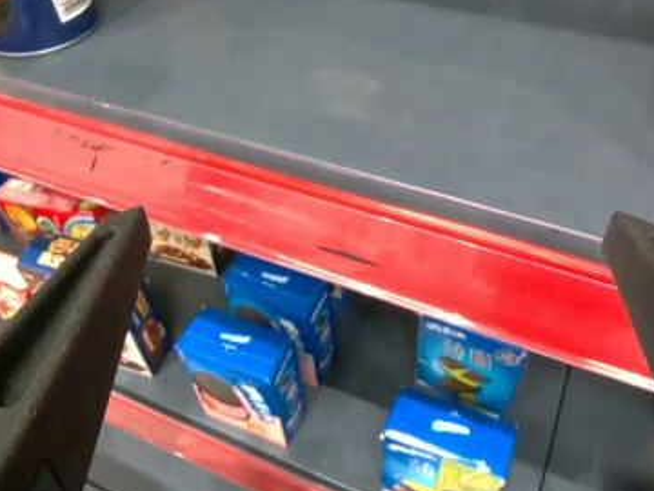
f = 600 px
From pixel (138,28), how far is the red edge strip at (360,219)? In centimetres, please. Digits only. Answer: 19.2
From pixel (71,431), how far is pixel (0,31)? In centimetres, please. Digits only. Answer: 30.1
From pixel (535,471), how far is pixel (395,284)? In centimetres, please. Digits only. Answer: 42.2
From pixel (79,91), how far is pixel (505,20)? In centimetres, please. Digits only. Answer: 22.7
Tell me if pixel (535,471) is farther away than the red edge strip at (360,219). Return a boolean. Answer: True
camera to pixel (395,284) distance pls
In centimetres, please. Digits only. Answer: 25.6
